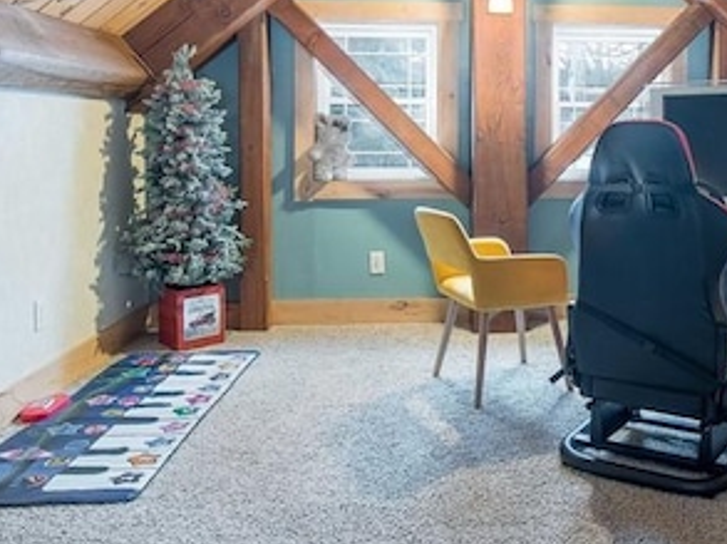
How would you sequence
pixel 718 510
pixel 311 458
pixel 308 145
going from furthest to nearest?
pixel 308 145 → pixel 311 458 → pixel 718 510

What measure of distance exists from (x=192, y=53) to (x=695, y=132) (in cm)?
275

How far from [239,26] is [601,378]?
295cm

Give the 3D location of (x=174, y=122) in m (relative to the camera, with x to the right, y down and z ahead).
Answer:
(-0.94, -0.79, 4.26)

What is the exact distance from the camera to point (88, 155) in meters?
4.21

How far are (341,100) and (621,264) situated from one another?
280 cm

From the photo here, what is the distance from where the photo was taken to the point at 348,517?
247cm

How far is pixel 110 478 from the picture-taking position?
2.86 m

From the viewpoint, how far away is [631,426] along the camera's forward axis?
9.88 feet

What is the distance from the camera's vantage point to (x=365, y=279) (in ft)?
16.1

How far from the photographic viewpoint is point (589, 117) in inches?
177

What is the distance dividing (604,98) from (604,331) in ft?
7.87

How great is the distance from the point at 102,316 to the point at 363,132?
176 cm

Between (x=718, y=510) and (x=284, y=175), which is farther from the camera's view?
(x=284, y=175)

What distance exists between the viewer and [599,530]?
7.37 feet

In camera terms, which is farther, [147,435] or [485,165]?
[485,165]

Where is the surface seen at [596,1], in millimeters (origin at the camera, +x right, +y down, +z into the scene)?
(1440, -1683, 4570)

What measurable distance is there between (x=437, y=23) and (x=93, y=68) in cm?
197

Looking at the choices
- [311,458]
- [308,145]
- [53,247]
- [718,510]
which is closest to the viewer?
[718,510]

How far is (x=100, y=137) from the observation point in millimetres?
4341

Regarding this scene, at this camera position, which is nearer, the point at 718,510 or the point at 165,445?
the point at 718,510

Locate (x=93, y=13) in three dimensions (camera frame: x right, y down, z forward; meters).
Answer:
(-1.21, -1.20, 3.82)

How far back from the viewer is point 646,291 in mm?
2422
